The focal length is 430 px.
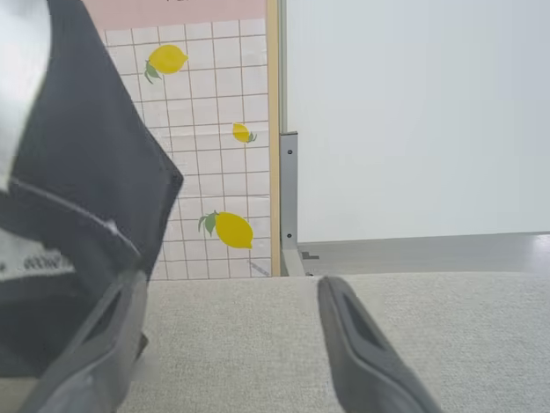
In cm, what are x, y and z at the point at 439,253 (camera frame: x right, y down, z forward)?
(40.9, 12.0, 114.2)

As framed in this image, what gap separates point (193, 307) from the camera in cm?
38.1

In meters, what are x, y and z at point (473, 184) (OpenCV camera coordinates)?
(0.453, -0.047, 1.075)

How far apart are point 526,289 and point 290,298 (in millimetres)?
226

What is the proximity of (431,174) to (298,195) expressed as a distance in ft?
1.00

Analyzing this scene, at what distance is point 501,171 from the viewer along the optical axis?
1.07 metres

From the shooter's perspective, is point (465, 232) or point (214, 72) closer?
point (214, 72)

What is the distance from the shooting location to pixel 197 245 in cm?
91.4

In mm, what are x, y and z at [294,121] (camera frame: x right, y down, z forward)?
(41, -186, 1000)

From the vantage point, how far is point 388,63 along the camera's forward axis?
3.179ft

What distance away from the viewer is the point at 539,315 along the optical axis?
39.1 centimetres

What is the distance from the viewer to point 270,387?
0.29 meters

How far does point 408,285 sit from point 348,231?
2.195 feet

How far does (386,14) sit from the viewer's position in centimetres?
93.3

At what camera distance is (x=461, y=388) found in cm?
29.9

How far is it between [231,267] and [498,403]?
689 mm

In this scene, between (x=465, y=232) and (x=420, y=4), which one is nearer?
(x=420, y=4)

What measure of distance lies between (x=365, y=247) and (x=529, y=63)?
1.683ft

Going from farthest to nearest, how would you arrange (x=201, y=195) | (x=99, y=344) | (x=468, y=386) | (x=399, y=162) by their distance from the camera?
(x=399, y=162) > (x=201, y=195) > (x=468, y=386) > (x=99, y=344)

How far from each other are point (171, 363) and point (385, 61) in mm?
834

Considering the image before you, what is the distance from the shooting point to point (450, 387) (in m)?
0.30

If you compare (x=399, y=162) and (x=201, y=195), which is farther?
(x=399, y=162)

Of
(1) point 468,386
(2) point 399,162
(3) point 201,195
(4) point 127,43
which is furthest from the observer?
(2) point 399,162
